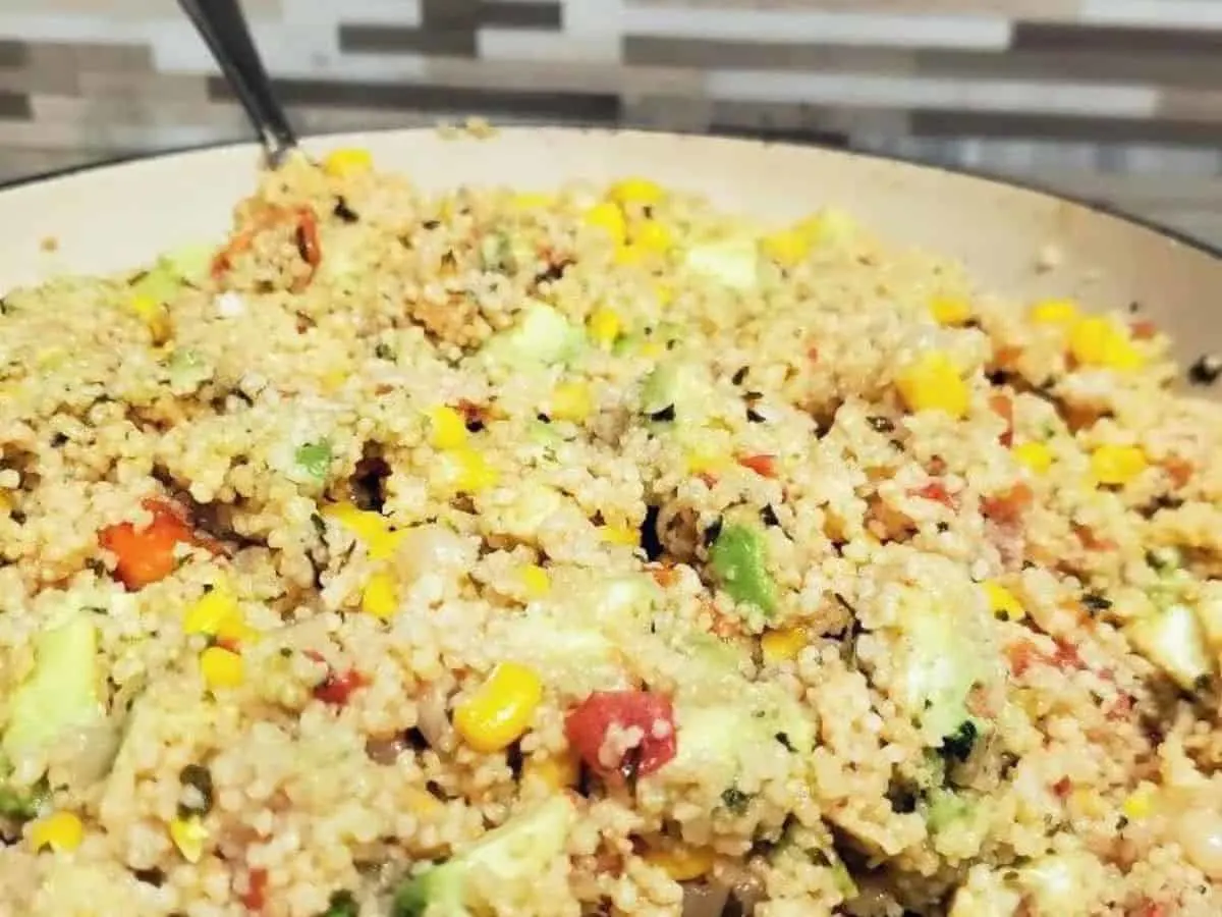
- Check whether the width of the diced tomato seen at 623,717 is under 0.03 m. (yes/no)
= yes
